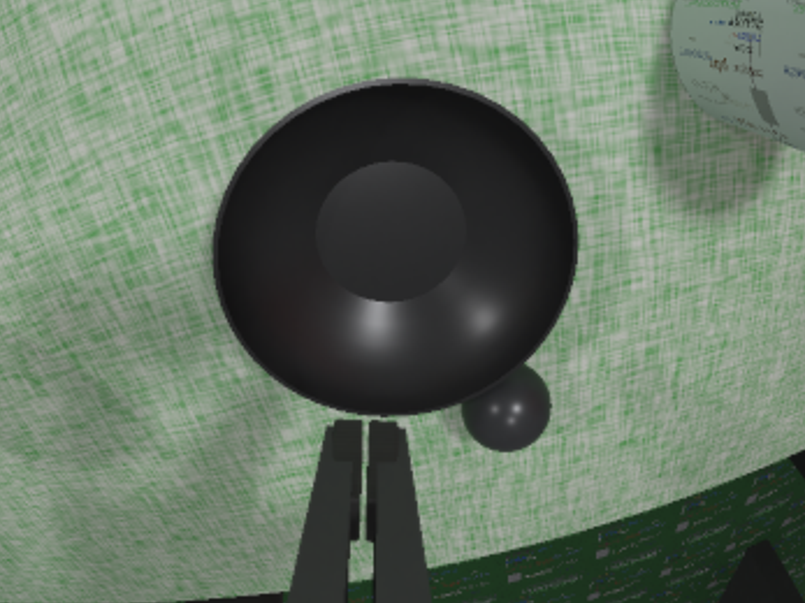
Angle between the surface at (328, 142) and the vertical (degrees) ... 52
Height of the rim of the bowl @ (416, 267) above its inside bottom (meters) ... 0.035
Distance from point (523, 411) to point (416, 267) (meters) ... 0.076
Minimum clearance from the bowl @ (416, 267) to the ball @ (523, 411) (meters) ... 0.010
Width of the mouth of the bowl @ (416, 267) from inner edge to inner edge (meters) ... 0.127
